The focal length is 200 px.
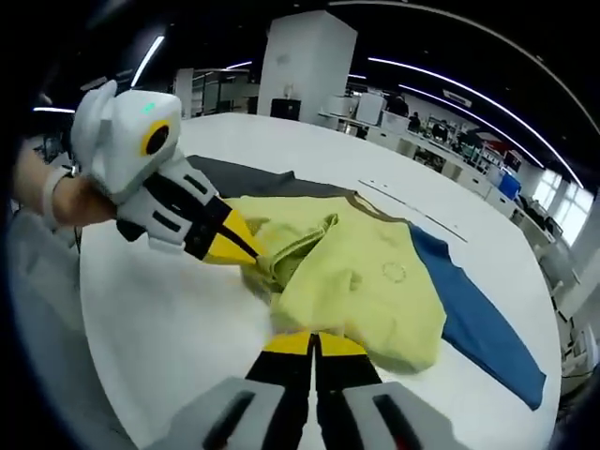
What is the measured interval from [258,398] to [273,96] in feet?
10.45

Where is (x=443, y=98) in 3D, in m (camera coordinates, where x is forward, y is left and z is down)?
(3.623, -3.858, -4.120)

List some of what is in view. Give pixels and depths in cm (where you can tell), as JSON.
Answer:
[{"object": "yellow garment", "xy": [362, 282], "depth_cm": 21.0}, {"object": "grey template", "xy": [246, 175], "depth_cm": 38.2}, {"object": "blue cloth", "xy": [474, 324]}]

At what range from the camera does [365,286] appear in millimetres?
207

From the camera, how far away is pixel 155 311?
0.462 feet

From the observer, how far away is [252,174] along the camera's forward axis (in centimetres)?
38.9

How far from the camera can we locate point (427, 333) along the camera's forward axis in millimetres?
156

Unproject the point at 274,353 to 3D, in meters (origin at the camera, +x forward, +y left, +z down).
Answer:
(0.080, 0.017, 0.052)

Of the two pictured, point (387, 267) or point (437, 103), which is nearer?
point (387, 267)

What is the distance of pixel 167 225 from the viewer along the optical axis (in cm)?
12.6

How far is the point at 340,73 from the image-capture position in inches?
89.34

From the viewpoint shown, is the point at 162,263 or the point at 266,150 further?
the point at 266,150

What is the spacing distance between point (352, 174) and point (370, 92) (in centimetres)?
219.0

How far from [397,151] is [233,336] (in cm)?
242.0

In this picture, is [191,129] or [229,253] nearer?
[229,253]

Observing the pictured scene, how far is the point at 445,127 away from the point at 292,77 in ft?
15.17

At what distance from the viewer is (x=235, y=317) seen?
0.529 ft

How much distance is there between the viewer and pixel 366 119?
198.1 cm
